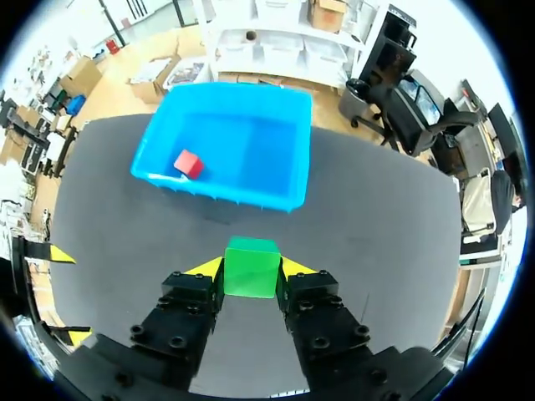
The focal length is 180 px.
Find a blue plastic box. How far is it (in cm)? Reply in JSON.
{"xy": [219, 192], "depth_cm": 18.1}
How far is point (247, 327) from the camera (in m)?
0.201
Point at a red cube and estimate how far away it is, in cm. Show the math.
Pixel: (189, 164)
Opposite edges: (183, 174), (196, 155)
Size in the image = √((196 − 183)² + (174 − 155)²) = 23 px
Actual size ≈ 3.2 cm
Distance = focal length × actual size ÷ size in the image = 180 × 3.2 ÷ 23 = 25.0 cm
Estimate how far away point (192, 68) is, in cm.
115.7
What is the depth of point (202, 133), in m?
0.280
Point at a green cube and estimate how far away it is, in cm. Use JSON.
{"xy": [252, 268], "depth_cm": 9.8}
